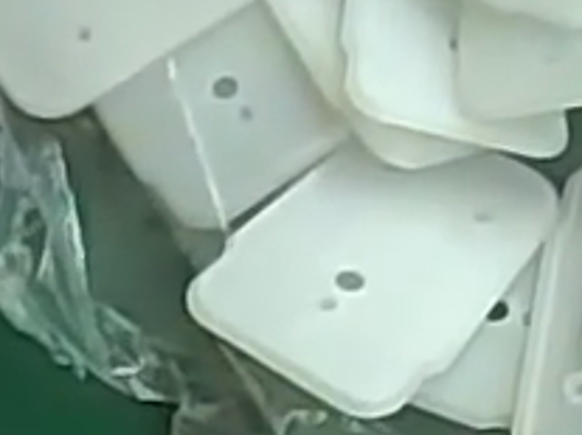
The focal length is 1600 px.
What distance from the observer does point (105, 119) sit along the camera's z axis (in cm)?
31.4

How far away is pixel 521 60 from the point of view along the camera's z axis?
29.3cm

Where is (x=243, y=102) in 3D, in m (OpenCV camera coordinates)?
(-0.009, -0.022, 0.309)

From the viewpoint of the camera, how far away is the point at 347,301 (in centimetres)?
28.2

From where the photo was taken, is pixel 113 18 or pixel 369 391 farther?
pixel 113 18

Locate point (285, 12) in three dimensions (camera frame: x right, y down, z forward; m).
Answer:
(-0.001, -0.040, 0.312)

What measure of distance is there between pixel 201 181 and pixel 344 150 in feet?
0.090

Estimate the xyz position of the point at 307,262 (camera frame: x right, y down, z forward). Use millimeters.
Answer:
(3, 8, 285)

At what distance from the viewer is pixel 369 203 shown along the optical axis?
0.969 ft

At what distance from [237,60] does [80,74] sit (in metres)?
0.030

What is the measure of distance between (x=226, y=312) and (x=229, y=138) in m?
0.042

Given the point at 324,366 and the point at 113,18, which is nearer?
the point at 324,366

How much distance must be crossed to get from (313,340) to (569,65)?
0.222 feet

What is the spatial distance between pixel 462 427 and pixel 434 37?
7.5cm

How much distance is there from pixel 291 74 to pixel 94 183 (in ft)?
0.142

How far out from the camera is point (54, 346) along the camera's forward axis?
0.973ft

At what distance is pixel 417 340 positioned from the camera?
277mm

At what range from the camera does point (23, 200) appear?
0.972ft

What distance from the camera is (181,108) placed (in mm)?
310

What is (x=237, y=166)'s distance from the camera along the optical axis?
0.305m
